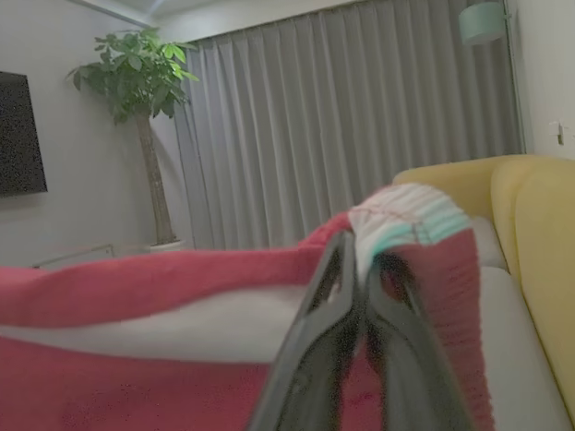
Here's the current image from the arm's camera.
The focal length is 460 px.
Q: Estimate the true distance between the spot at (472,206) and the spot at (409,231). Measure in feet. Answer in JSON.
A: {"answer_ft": 8.9}
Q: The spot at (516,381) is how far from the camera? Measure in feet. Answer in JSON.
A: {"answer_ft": 2.4}
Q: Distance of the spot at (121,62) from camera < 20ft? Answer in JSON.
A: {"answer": true}
